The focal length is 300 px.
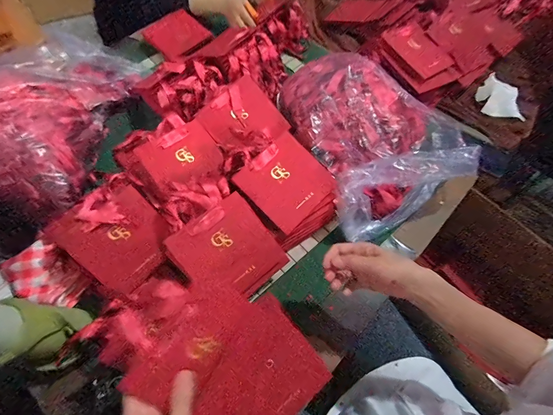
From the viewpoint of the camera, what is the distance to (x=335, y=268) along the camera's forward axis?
40.9 centimetres

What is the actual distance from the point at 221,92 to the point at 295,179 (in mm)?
230

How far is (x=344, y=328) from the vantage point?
0.604 meters

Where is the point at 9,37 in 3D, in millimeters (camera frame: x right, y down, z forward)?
(-745, -474, 830)

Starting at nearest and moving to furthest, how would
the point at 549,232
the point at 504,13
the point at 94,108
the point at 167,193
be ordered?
the point at 167,193 < the point at 94,108 < the point at 504,13 < the point at 549,232

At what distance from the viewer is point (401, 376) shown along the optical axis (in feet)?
1.811

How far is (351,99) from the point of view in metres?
0.569

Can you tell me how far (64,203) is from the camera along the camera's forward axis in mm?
524

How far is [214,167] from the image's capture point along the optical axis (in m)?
0.581

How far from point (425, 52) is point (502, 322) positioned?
56.7cm

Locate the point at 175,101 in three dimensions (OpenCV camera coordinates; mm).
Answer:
(-215, -225, 634)

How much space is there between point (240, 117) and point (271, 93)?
0.186m

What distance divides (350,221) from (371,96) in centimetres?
24.7

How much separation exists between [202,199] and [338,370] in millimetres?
428

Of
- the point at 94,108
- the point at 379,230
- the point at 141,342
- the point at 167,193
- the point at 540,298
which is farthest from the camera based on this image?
the point at 540,298

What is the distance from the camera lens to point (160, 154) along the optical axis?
529 millimetres

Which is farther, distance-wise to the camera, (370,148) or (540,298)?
(540,298)

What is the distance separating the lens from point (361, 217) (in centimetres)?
54.0

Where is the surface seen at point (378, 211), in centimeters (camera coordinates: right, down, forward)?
(20.3, 0.8, 59.4)

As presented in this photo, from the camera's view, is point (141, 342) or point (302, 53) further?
point (302, 53)

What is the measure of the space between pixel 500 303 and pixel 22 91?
1230 millimetres

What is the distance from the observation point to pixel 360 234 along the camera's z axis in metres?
0.588

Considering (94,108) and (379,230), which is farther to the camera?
(94,108)
